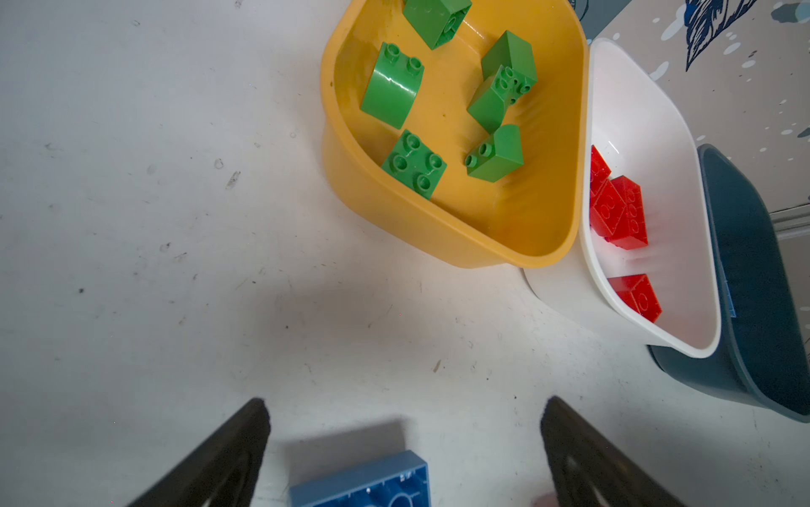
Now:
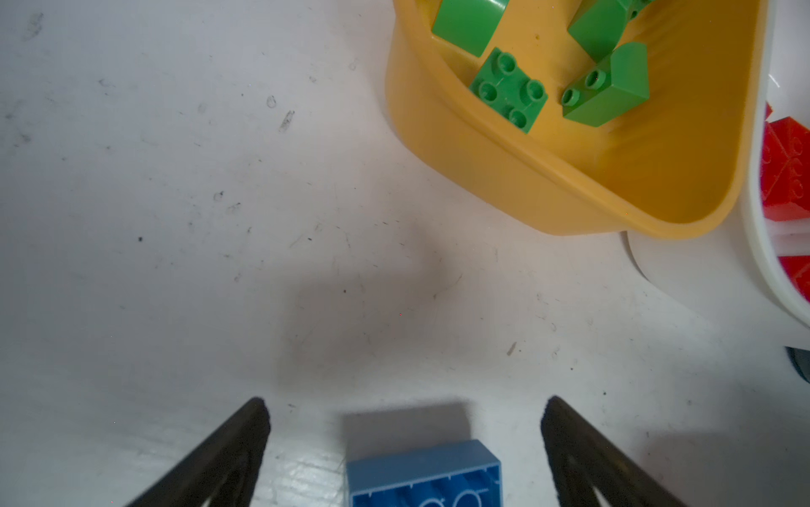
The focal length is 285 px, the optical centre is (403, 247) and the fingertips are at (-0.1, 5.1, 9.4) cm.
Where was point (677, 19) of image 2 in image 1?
[540, 108]
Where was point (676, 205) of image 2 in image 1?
[543, 241]
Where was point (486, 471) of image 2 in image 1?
[415, 474]
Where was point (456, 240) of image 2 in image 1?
[386, 276]
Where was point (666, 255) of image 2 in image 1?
[547, 279]
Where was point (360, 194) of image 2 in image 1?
[301, 241]
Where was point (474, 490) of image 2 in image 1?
[407, 493]
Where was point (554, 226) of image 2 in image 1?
[461, 261]
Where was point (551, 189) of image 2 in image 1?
[448, 235]
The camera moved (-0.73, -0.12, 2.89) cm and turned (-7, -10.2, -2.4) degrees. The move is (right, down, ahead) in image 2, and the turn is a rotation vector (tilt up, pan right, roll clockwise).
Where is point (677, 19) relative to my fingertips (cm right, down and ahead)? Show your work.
In image 1: (540, 108)
Lens distortion: small
With the camera's turn undone = (540, 108) rotated by (7, 10.2, 2.4) degrees = (631, 50)
Disparity in x = 631 − 677 = -46 px
Pixels from centre = 631 − 403 = 228 px
Depth = (focal length × move right − pixels from centre × move ahead) / disparity = (285 × (-0.73) − 228 × 2.89) / (-46) = (-208.05 − 658.92) / (-46) = -866.97 / (-46) = 18.8 cm
Right of the camera ≈ 18.2 cm
Down from the camera ≈ -14.1 cm
From the fingertips = (right, down, depth) − fingertips = (18.2, -14.1, 18.8) − (-0.1, 5.1, 9.4) = (18.3, -19.2, 9.4) cm
If I closed now, would that point be between the fingertips? no
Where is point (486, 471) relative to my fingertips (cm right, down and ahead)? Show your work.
In image 1: (415, 474)
Lens distortion: small
With the camera's turn undone = (415, 474) rotated by (7, 10.2, 2.4) degrees = (455, 427)
Disparity in y = 427 − 471 = -44 px
Pixels from centre = 427 − 247 = 180 px
Depth = (focal length × move down − pixels from centre × move ahead) / disparity = (285 × (-0.12) − 180 × 2.89) / (-44) = (-34.2 − 520.2) / (-44) = -554.4 / (-44) = 12.6 cm
Right of the camera ≈ 3.7 cm
Down from the camera ≈ 9.3 cm
From the fingertips = (right, down, depth) − fingertips = (3.7, 9.3, 12.6) − (-0.1, 5.1, 9.4) = (3.8, 4.2, 3.2) cm
If I closed now, would that point be between the fingertips? no
